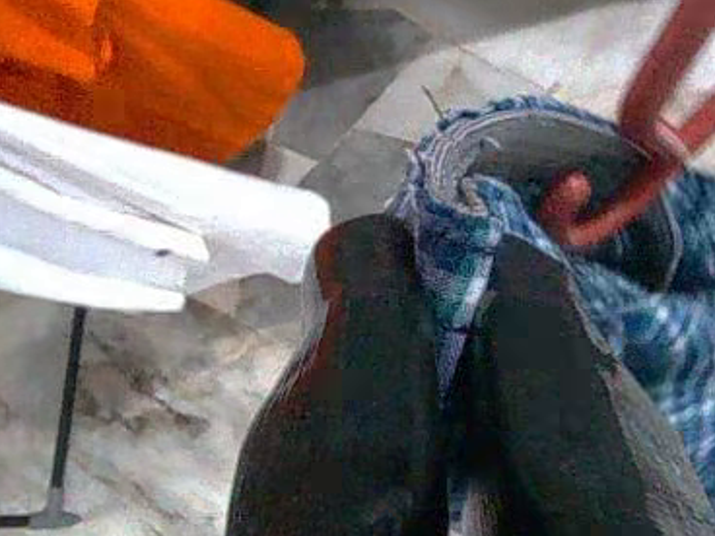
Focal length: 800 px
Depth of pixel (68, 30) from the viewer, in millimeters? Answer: 649 mm.
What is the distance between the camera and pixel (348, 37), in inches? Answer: 40.1 in.
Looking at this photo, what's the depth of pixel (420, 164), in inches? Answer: 3.4 in.
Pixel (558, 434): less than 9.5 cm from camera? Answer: Yes.
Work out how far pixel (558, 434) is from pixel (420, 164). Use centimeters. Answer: 3.6 cm.
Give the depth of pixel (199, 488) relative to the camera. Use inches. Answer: 40.3 in.
